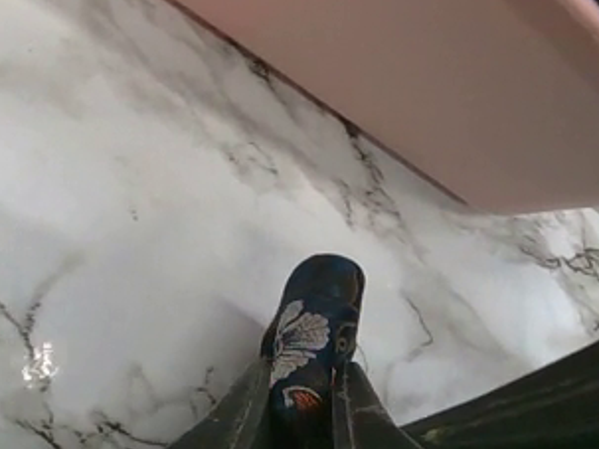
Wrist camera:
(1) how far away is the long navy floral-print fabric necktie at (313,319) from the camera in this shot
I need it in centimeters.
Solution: Roughly 13.4 centimeters.
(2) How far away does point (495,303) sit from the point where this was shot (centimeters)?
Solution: It's about 23.4 centimeters away.
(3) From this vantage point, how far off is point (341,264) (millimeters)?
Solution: Maybe 145 millimeters.
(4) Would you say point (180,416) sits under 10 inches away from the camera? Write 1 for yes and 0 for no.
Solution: 1
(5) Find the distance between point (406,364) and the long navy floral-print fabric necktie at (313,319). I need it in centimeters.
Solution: That's roughly 8.2 centimeters.
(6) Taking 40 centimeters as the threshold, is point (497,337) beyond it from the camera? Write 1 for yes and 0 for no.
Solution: 0
